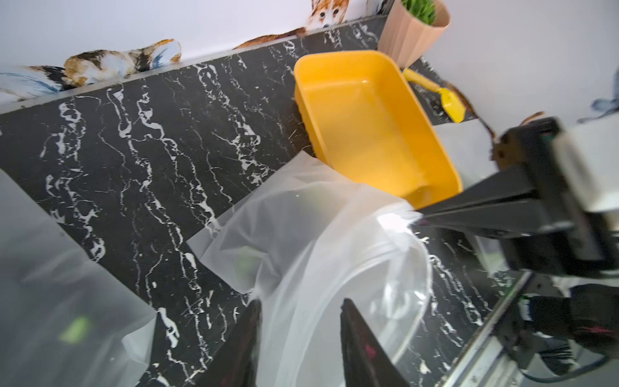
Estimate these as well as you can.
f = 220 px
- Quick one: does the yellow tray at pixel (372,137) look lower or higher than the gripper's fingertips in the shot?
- The yellow tray at pixel (372,137) is higher in the shot.
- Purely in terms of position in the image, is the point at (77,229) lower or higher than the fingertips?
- The point at (77,229) is higher in the image.
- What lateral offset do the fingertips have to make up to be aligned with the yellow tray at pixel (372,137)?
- From here, 0.156 meters right.
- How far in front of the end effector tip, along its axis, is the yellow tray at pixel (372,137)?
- Estimated 0.412 meters.
